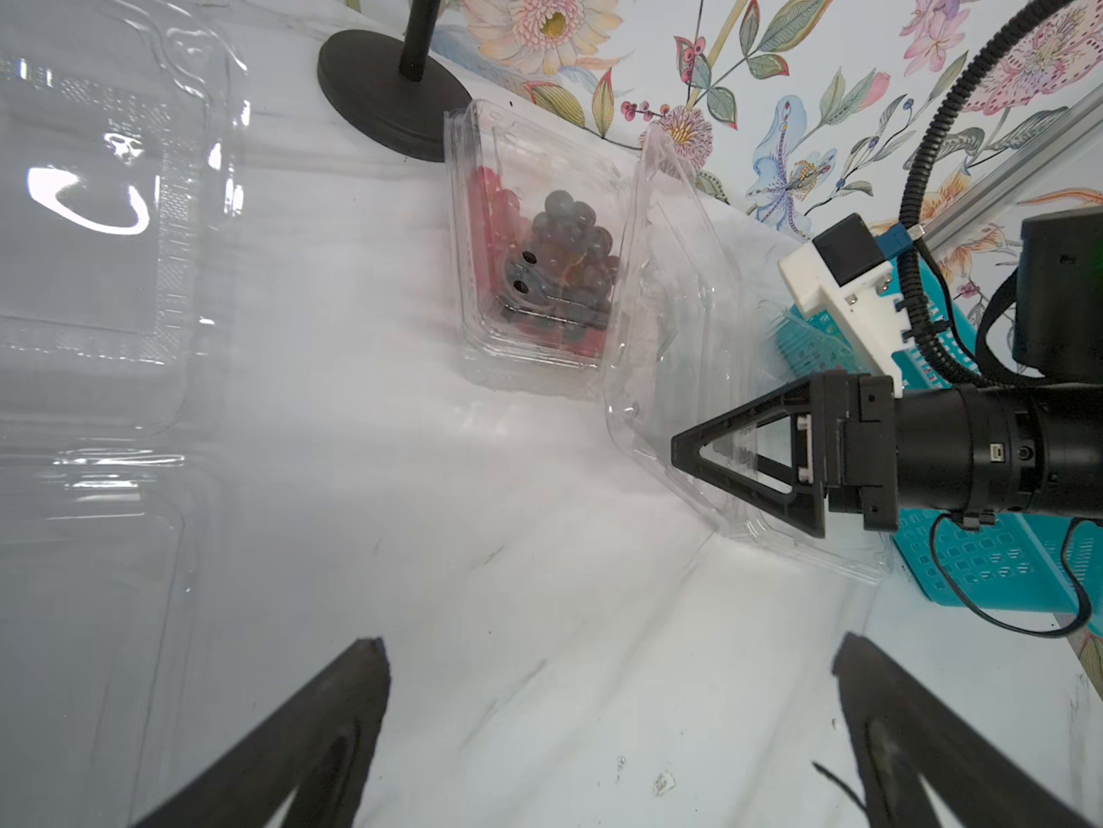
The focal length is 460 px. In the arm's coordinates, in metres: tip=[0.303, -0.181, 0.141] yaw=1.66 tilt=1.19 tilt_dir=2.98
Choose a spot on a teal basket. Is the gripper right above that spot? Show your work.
Teal basket: pixel (1004, 562)
Where the gripper would land: (443, 721)
Error right in the image ≈ 0.359 m
Error up in the image ≈ 0.098 m
Image right, in the arm's axes = (cos(yaw), sin(yaw)) = (cos(1.66), sin(1.66)) = (-0.089, 0.996)
Image up, in the arm's axes = (-sin(yaw), cos(yaw)) = (-0.996, -0.089)
Move = error right × image right + error up × image up = 0.359 × (-0.089, 0.996) + 0.098 × (-0.996, -0.089) = (-0.130, 0.349) m
Target = tip + move = (0.303, -0.181) + (-0.130, 0.349) = (0.173, 0.168) m
Distance to move = √((-0.130)² + 0.349²) = 0.372 m
Lined up (within 0.02 m)? 0.372 ≥ 0.02, so no
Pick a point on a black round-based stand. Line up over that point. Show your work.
Black round-based stand: pixel (393, 90)
Where the gripper would land: (443, 721)
Error right in the image ≈ -0.116 m
Error up in the image ≈ 0.341 m
Image right, in the arm's axes = (cos(yaw), sin(yaw)) = (cos(1.66), sin(1.66)) = (-0.089, 0.996)
Image up, in the arm's axes = (-sin(yaw), cos(yaw)) = (-0.996, -0.089)
Move = error right × image right + error up × image up = -0.116 × (-0.089, 0.996) + 0.341 × (-0.996, -0.089) = (-0.329, -0.146) m
Target = tip + move = (0.303, -0.181) + (-0.329, -0.146) = (-0.026, -0.327) m
Distance to move = √((-0.329)² + (-0.146)²) = 0.360 m
Lined up before the move (within 0.02 m)? 0.360 ≥ 0.02, so no
